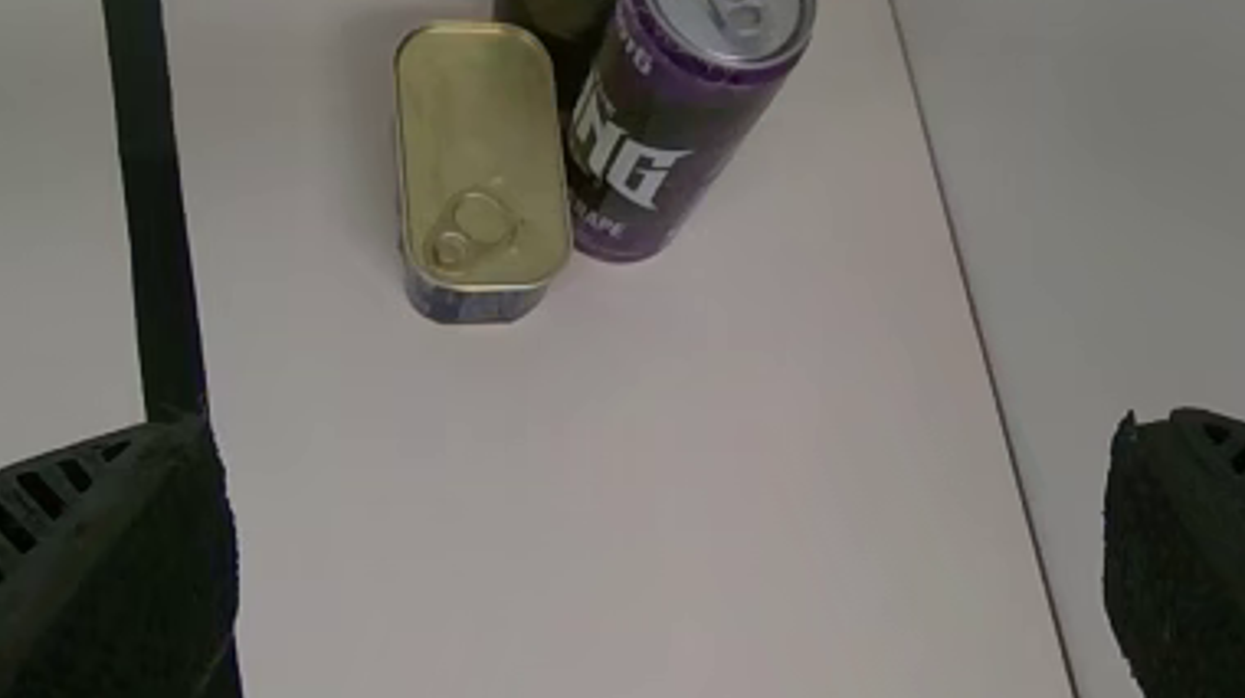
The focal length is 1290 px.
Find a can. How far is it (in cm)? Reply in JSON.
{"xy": [706, 40], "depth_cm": 36.7}
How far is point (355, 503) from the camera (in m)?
0.44
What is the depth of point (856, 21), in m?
0.57
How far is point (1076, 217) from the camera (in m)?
0.49
